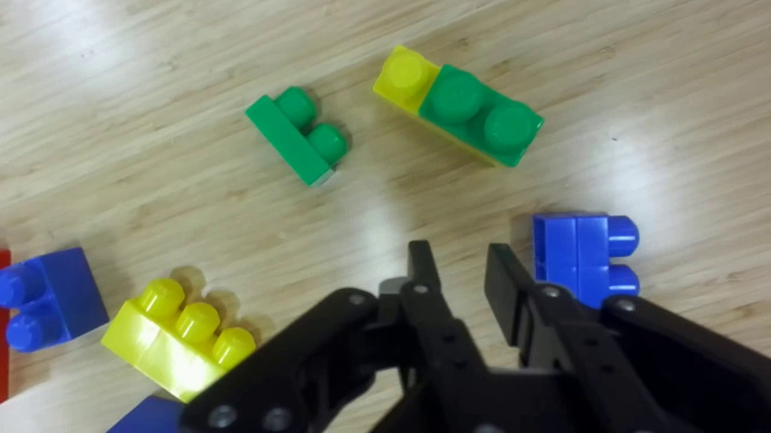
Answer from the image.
Q1. Before the grasp: does the green block seen at 482,114 fit within a 6.4 cm grip aperture? Write 1 for yes and 0 for no.
A1. 1

Q2. Measure longest side of the green block seen at 482,114. No need to be exact.
A2. 6 cm.

Q3. Q: distance between the yellow block seen at 402,75 and the green block seen at 482,114? No need to be exact.
A3. Looks like 5 cm.

Q4. The blue brick seen at 571,252 to the loose green brick seen at 289,138, how far? No need to be exact.
A4. I get 19 cm.

Q5. What's the depth to the loose green brick seen at 289,138? No need to be exact.
A5. It's 28 cm away.

